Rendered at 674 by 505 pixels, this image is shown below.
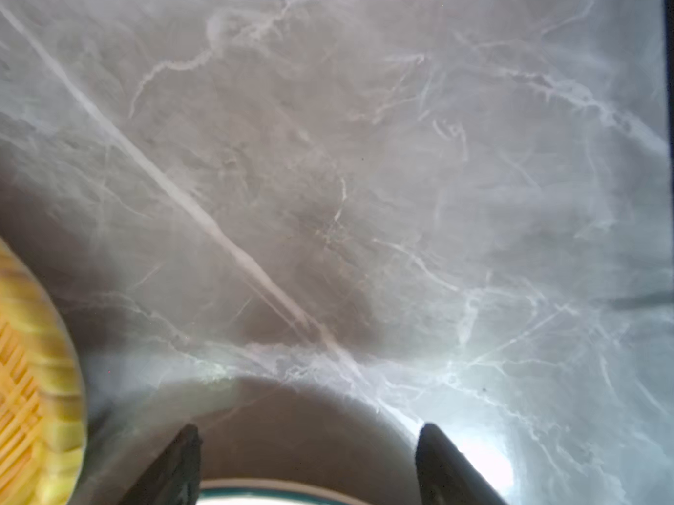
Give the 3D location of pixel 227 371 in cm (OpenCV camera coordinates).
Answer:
(-4.0, 4.1, 11.7)

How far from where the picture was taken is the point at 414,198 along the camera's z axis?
0.375 ft

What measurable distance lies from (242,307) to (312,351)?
0.096ft

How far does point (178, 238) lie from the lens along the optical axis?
0.111 metres

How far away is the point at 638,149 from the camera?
116 mm

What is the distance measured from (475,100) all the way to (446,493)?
10.7 cm

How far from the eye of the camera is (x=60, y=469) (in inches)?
3.65

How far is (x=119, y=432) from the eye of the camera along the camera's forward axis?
11.7 cm

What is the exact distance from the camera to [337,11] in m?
0.107

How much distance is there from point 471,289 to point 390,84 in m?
0.070

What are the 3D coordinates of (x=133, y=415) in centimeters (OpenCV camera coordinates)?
(-7.7, 5.8, 11.7)

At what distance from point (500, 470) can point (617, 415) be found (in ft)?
0.146

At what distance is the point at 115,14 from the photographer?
0.104 meters

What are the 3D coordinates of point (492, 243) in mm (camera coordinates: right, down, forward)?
(52, -3, 117)

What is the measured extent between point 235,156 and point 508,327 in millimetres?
110

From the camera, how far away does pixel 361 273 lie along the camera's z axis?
116 mm

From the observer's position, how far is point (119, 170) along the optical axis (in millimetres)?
108

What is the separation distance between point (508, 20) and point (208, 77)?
98 mm
